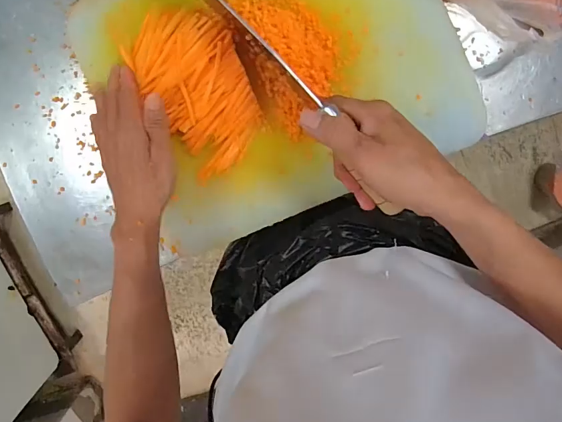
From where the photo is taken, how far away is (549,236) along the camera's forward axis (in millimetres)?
1244

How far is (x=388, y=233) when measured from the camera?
1.306 feet

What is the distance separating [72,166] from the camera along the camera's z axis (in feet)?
1.58

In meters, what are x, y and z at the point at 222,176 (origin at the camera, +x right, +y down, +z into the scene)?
(-0.063, -0.038, 0.442)

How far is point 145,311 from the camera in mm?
357

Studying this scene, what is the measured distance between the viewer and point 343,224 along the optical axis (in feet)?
1.33

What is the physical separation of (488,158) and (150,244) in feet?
4.07

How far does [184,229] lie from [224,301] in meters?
0.11

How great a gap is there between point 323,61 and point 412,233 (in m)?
0.20

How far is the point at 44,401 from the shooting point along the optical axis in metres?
1.17

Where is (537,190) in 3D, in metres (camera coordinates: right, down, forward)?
(0.914, -0.103, 1.268)

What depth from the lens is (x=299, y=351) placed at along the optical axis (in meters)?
0.28

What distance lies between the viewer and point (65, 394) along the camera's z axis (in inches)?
51.48

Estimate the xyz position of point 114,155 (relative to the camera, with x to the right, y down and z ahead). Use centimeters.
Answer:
(-16.3, -5.9, 38.1)

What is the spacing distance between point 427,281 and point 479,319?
60 mm

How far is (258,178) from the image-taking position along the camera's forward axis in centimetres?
44.1
